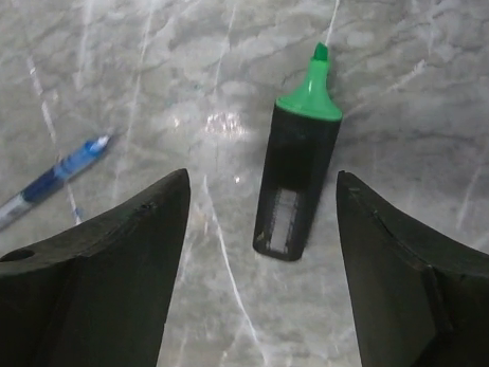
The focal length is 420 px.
**Question:** Say the blue ballpoint is blown rightward. Does it drift toward the middle or the edge of the image?
**Answer:** the middle

**Question:** Assuming grippers parked at each side edge of the image and the closer one picks things up, will the right gripper pick up the blue ballpoint?
**Answer:** no

